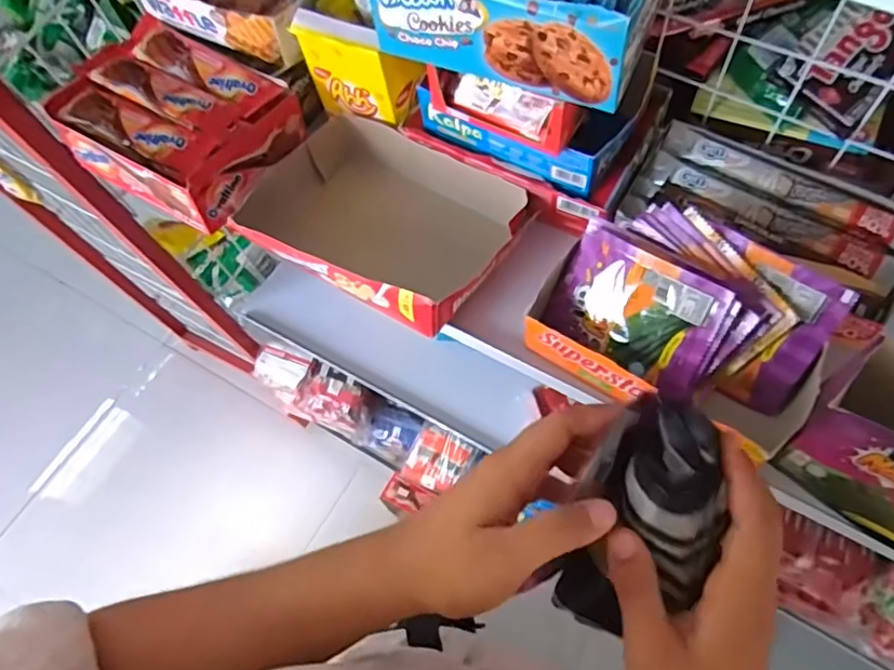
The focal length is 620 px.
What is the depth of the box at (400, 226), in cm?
55.7
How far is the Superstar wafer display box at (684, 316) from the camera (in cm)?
50.0
